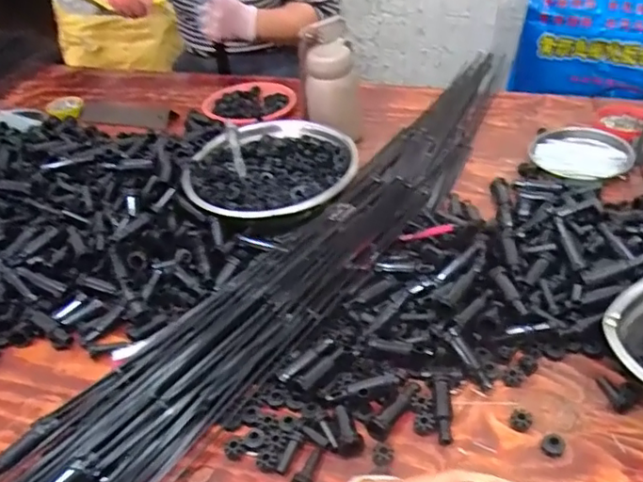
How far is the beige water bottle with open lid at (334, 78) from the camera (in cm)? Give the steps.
Edges: (341, 16), (352, 138)
Physical size ≈ 18.8 cm
Size in the image = √((352 - 341)² + (138 - 16)²) = 122 px
Focal length ≈ 590 px
Distance from the camera = focal length · physical size / size in the image = 590 · 18.8 / 122 = 90.9 cm
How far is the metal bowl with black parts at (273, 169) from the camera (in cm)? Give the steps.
Edges: (180, 179), (359, 160)
Physical size ≈ 23.9 cm
Size in the image = √((359 - 180)² + (179 - 160)²) = 180 px
Distance from the camera = focal length · physical size / size in the image = 590 · 23.9 / 180 = 78.3 cm
